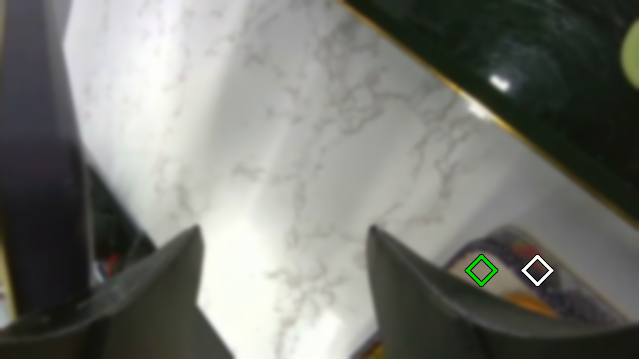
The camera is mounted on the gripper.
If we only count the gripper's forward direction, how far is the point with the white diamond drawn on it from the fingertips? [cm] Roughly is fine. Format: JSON {"answer_cm": 1}
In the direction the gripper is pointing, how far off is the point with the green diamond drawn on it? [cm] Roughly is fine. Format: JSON {"answer_cm": 3}
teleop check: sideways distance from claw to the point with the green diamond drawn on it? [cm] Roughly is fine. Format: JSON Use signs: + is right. {"right_cm": 10}
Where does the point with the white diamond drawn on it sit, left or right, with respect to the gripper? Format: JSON {"answer": "right"}
